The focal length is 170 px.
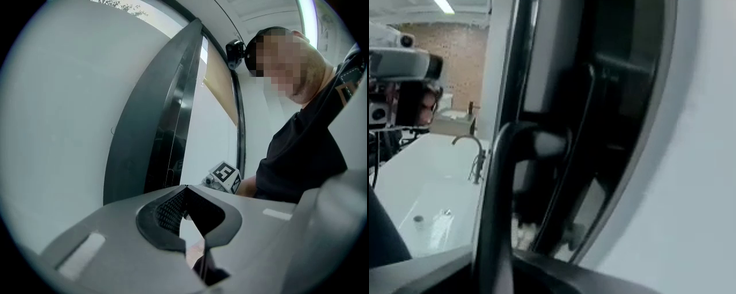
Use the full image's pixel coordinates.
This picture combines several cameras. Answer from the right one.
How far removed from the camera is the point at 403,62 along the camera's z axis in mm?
114

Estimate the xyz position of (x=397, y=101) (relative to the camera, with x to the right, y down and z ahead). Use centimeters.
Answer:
(-19.3, -6.6, 16.3)

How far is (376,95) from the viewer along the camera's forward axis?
0.14 meters

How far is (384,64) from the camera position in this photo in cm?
10.9

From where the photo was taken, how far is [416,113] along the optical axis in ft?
0.55

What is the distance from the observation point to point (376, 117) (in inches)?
5.84

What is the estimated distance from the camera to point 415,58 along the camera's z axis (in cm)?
11.5

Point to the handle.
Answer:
(497, 183)

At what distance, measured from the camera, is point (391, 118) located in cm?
16.9

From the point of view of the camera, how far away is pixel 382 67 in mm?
108
